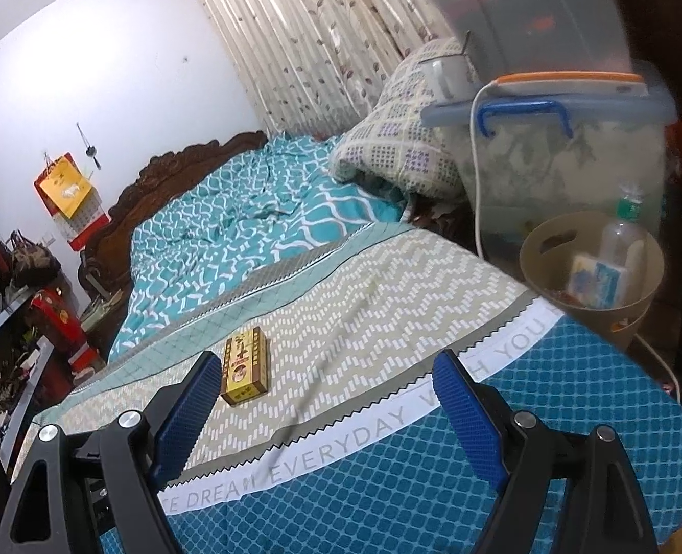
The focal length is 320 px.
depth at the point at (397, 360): 32.2 cm
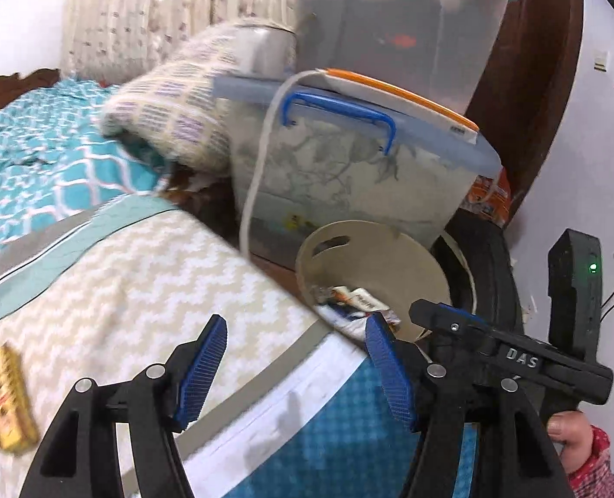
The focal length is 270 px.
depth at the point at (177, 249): 31.0 cm
